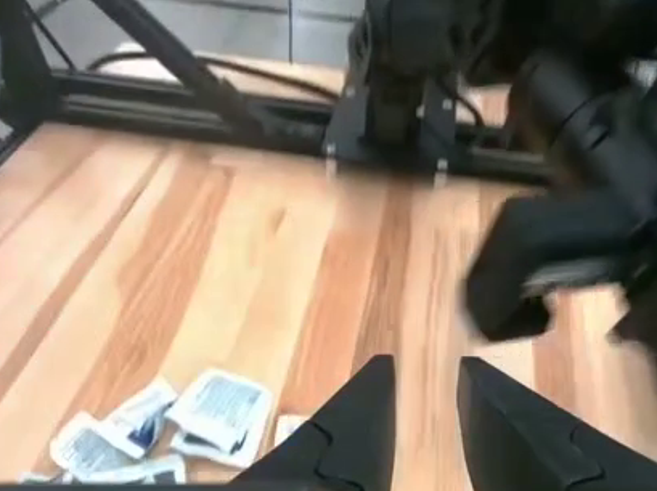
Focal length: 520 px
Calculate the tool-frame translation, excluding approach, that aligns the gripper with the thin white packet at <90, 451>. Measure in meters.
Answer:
left by 0.186m; down by 0.149m
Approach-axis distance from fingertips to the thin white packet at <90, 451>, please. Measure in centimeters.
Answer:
16.3cm
